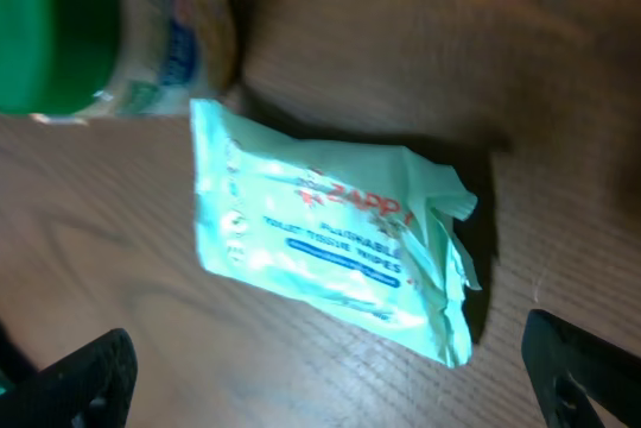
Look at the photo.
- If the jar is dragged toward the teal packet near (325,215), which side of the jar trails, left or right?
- Left.
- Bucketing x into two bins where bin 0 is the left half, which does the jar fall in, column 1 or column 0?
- Column 0.
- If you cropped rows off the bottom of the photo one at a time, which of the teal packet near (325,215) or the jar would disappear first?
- The teal packet.
